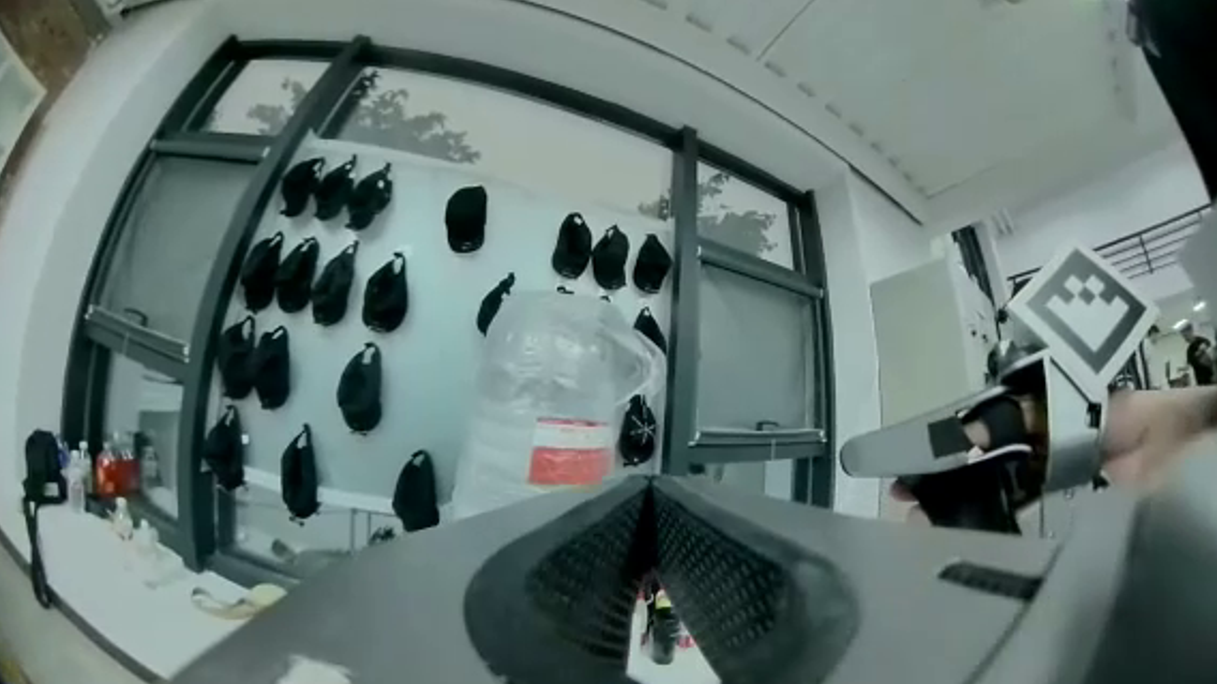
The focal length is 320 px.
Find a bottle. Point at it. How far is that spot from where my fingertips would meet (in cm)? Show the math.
Where the fingertips would meet: at (663, 466), depth ≈ 11.0 cm
Bottle: at (558, 395), depth ≈ 46.7 cm
Ahead = object depth − fingertip depth = 46.7 − 11.0 = 35.7 cm
Right of the fingertips ≈ -13.3 cm
Down from the fingertips ≈ 6.4 cm
Total distance = √(ahead² + right² + down²) = √(35.7² + (-13.3)² + 6.4²) = 38.6 cm
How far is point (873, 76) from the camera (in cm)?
128.2
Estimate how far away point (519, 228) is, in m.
1.147
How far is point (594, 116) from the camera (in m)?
1.419
